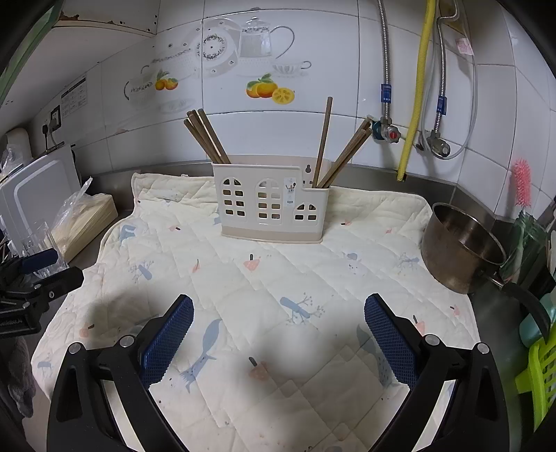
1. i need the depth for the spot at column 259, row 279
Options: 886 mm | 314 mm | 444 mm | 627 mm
314 mm
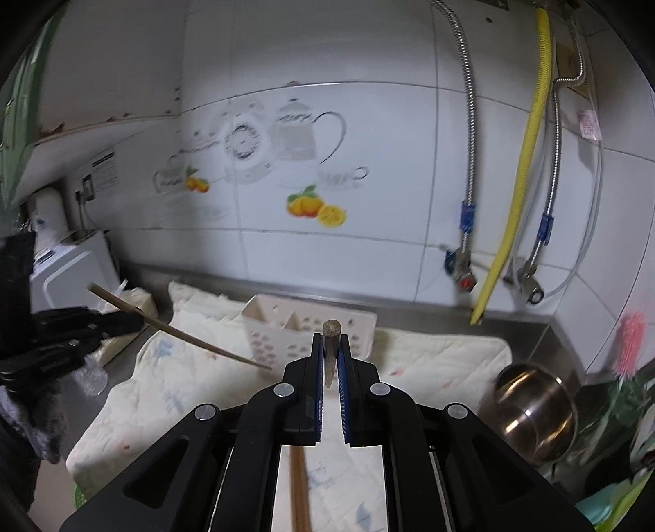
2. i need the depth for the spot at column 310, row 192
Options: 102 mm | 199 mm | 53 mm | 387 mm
387 mm
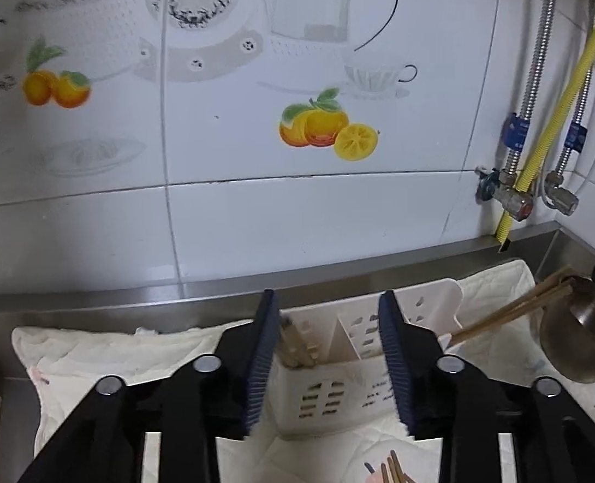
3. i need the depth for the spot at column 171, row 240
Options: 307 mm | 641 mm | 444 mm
307 mm
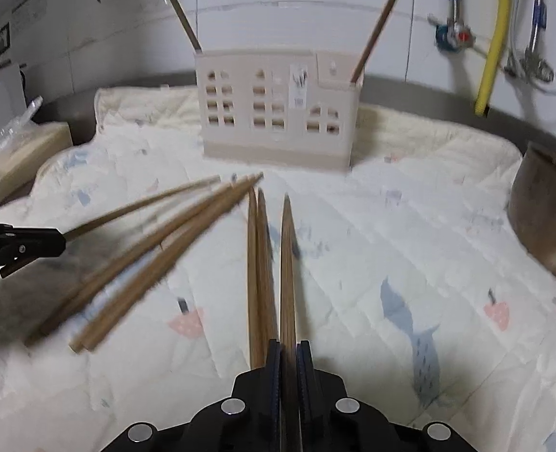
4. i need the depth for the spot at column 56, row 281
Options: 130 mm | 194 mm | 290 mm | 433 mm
194 mm
